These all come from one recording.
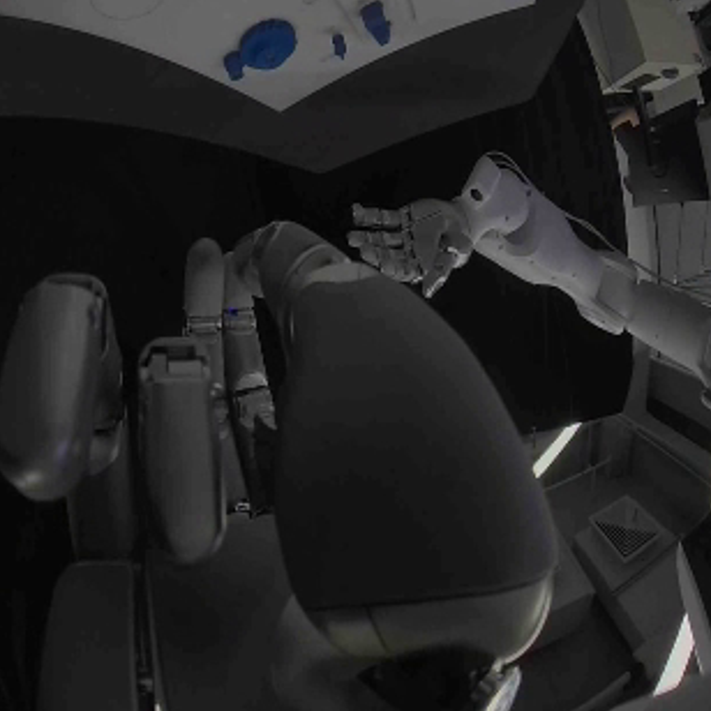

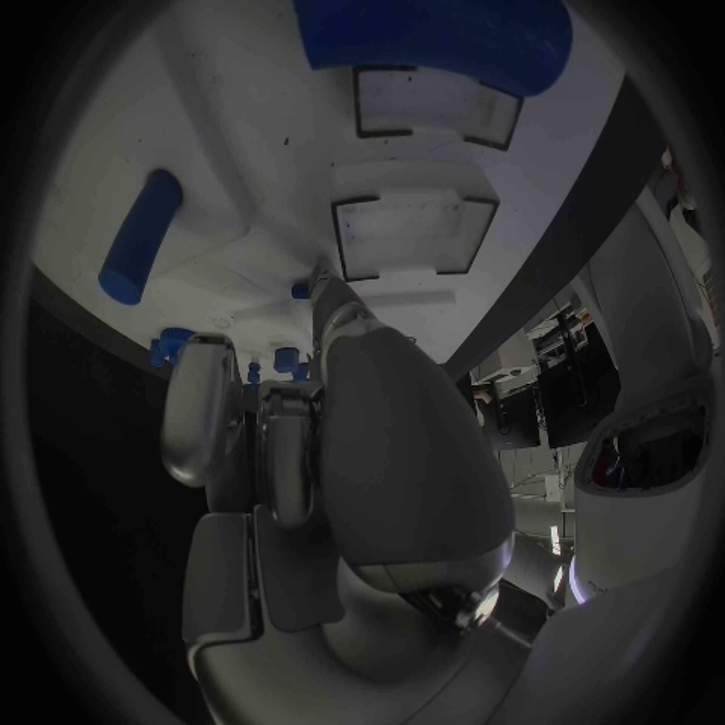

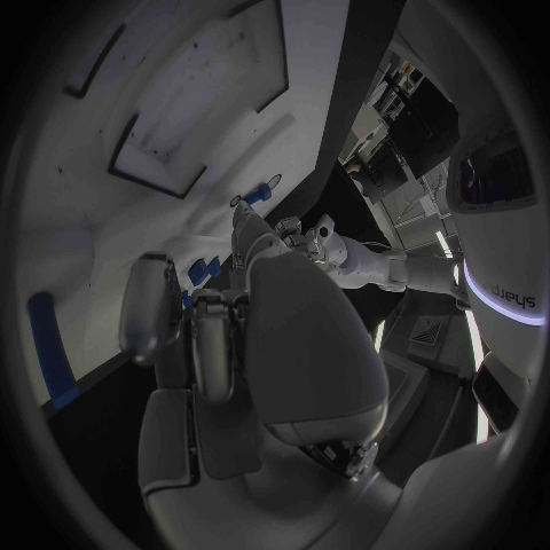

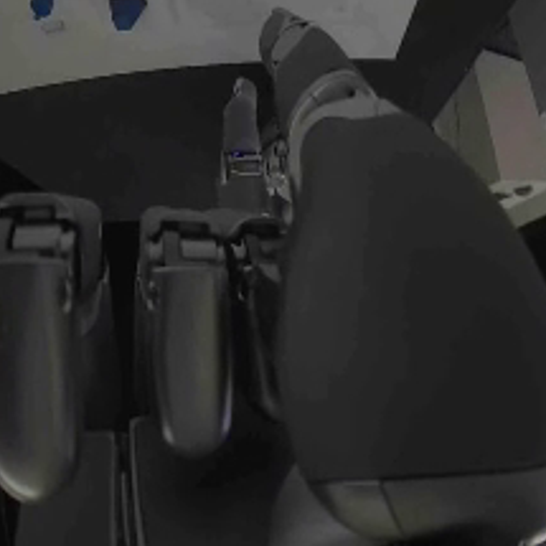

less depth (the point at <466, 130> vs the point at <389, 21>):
point at <389, 21>
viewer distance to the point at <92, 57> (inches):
9.1
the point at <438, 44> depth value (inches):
9.4
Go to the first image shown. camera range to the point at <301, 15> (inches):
9.0
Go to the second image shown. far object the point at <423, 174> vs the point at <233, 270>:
point at <233, 270>
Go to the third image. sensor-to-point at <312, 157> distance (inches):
7.7
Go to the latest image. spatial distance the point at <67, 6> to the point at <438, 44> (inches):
11.7
